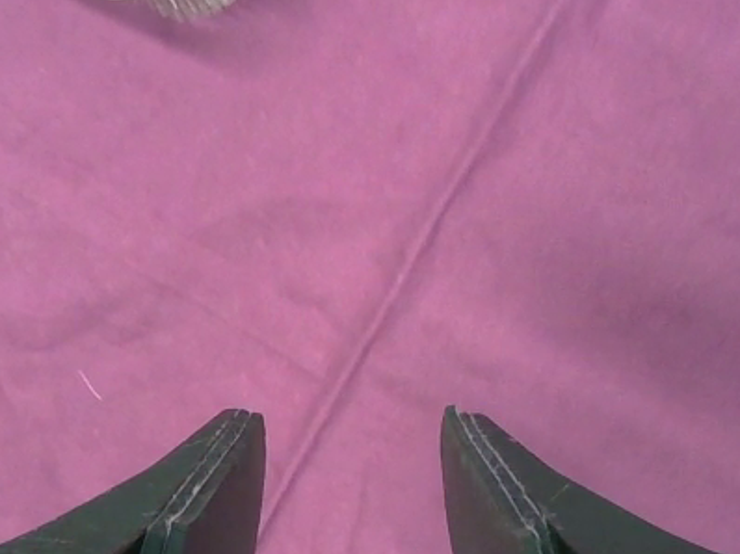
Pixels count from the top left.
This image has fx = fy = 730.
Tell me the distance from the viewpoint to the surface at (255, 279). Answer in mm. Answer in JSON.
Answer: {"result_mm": 299}
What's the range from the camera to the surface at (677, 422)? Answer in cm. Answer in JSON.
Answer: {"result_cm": 26.6}
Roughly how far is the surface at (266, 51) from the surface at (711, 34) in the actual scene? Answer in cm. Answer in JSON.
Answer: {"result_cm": 15.9}
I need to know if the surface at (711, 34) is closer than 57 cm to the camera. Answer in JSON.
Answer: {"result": true}
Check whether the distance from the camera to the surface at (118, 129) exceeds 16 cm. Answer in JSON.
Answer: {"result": true}
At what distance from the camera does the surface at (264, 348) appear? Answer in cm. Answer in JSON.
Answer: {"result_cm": 30.1}
